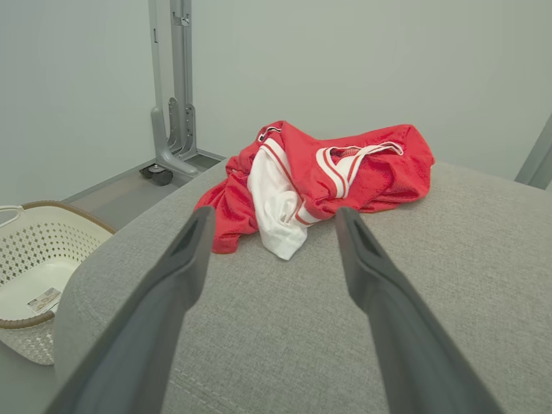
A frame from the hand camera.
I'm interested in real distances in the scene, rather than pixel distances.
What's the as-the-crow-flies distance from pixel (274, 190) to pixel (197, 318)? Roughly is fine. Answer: Best guess: 0.14 m.
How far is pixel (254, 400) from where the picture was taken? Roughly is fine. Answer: Around 0.20 m.
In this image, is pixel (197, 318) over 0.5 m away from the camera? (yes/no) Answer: no
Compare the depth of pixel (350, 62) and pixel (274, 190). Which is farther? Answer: Pixel (350, 62) is the more distant one.
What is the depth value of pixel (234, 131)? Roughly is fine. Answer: Somewhere near 1.03 m.
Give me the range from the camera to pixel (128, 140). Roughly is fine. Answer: Roughly 0.89 m from the viewpoint.
